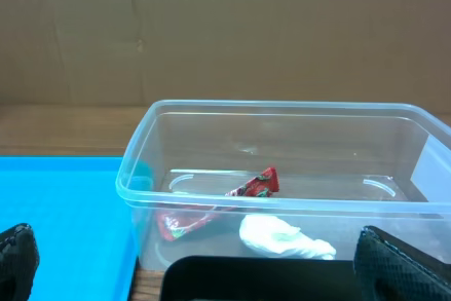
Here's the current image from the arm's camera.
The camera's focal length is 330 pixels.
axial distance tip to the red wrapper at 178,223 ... 5.4 in
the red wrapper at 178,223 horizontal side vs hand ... left
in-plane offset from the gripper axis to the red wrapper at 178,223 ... 0.5 in left; 4.5 in down
